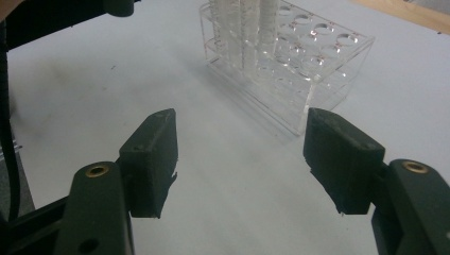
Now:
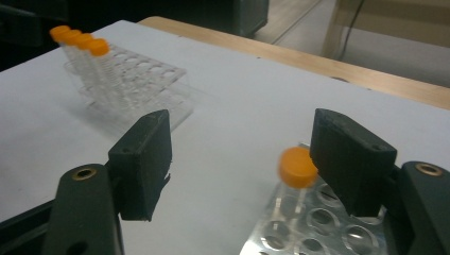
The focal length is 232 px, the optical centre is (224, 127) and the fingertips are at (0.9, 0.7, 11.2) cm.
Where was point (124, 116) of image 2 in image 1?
[256, 84]
